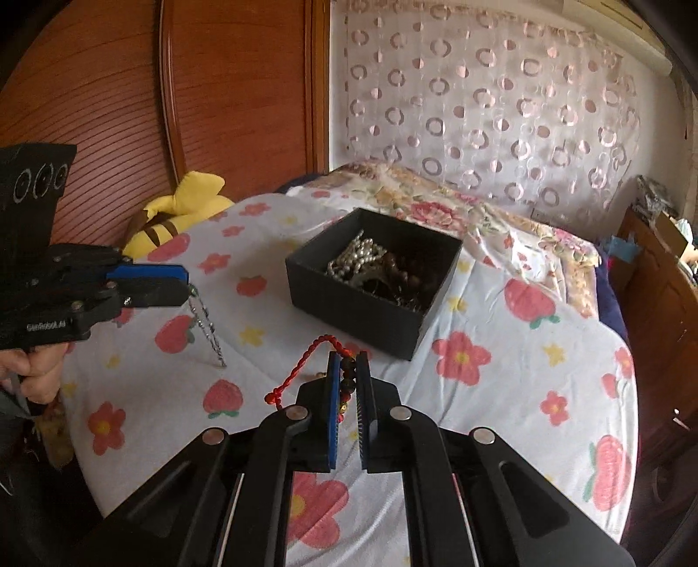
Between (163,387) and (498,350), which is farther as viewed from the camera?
(498,350)

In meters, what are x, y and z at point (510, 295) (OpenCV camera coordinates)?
(0.192, 0.002, 0.276)

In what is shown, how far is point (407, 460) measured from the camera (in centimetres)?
6.4

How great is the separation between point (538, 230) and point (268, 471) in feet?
4.281

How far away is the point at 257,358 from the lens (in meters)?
0.214

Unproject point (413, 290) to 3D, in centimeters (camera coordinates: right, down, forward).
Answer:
(5.5, -0.3, 22.2)

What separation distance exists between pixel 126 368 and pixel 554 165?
2.169 metres

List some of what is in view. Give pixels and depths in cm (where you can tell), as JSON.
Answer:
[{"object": "black box", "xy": [375, 279], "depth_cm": 25.7}, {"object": "red-corded bracelet", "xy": [306, 367]}]

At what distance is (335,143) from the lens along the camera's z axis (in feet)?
6.767

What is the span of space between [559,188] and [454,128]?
0.867 m

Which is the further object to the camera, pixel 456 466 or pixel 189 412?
pixel 189 412

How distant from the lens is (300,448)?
0.069 metres

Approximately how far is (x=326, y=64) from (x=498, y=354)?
2.321m

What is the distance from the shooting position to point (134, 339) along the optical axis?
216 millimetres

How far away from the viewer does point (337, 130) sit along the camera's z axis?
1975 millimetres

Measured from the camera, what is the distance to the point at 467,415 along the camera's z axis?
0.176m

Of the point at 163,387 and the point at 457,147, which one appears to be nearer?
the point at 163,387

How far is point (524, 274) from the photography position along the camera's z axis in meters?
0.735
